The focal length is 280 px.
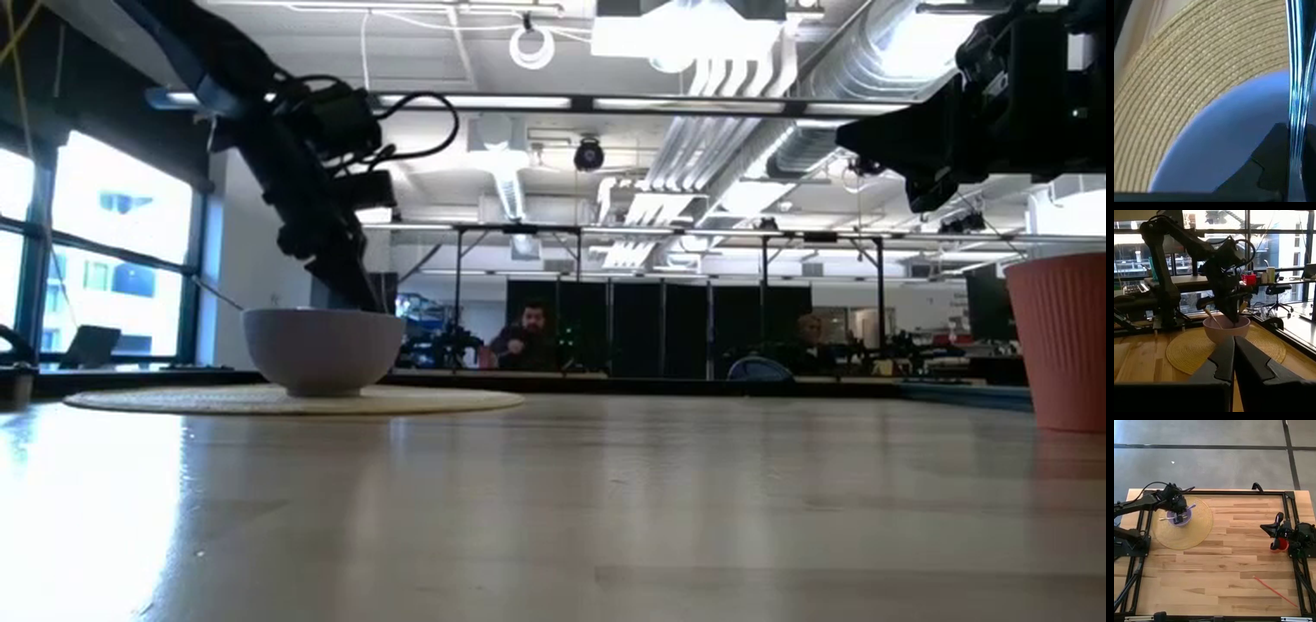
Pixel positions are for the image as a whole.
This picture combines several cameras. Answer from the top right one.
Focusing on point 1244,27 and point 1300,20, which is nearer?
point 1300,20

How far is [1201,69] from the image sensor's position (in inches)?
8.55

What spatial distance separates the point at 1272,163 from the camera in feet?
0.23

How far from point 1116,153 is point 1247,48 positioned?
12.5cm

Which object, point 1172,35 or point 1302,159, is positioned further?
point 1172,35

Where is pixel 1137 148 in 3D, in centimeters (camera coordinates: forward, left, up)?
(22.0, 5.5, -3.5)

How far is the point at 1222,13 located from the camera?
22.1 cm

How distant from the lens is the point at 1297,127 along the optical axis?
94 millimetres

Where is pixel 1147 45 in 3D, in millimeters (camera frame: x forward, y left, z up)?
(237, 53, 45)

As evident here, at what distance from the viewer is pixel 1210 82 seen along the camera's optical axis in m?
0.21

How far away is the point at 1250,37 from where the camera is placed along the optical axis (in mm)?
209

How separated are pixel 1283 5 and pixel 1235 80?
70 mm

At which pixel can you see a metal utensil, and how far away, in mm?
(1299, 37), 81 mm

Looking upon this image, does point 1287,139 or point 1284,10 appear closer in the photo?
point 1287,139

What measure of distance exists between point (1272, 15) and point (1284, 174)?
6.54 inches

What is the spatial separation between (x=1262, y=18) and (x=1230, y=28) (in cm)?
2.6

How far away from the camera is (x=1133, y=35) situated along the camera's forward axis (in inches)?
9.69

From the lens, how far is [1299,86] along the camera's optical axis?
8.6 cm
